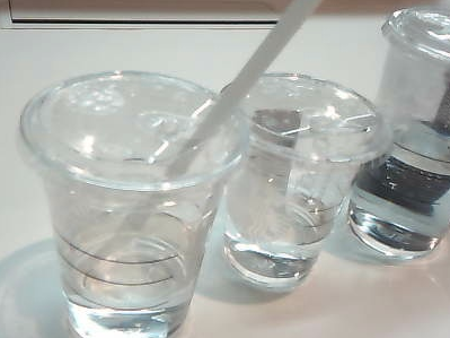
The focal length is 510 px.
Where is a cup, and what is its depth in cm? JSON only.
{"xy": [100, 135], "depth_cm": 21.0}
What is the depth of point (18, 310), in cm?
27.9
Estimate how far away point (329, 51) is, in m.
0.663
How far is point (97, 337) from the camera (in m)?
0.251
